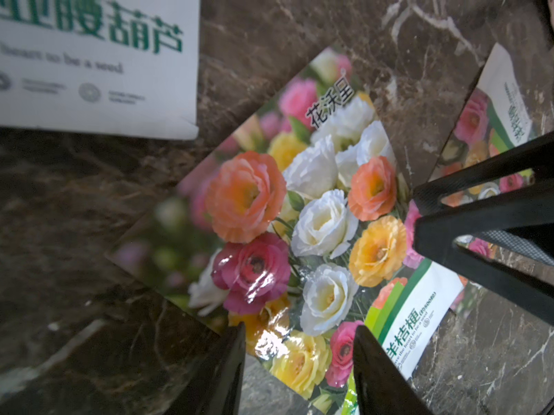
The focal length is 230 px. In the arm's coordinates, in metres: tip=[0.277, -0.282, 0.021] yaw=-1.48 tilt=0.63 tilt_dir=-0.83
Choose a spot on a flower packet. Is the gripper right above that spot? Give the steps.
Flower packet: pixel (271, 245)
Spot straight below the gripper: (281, 321)
Offset right in the image: about -0.005 m
Offset up in the image: about 0.035 m
Image right, in the arm's axes = (cos(yaw), sin(yaw)) = (cos(-1.48), sin(-1.48)) = (0.091, -0.996)
Image up, in the arm's axes = (-sin(yaw), cos(yaw)) = (0.996, 0.091)
Move = offset right * image right + offset up * image up = -0.005 * (0.091, -0.996) + 0.035 * (0.996, 0.091) = (0.034, 0.008) m
Target = tip + move = (0.277, -0.282) + (0.034, 0.008) = (0.311, -0.274) m
Length of the move = sqrt(0.034^2 + 0.008^2) = 0.035 m
Lined up (within 0.02 m)? 0.035 >= 0.02, so no
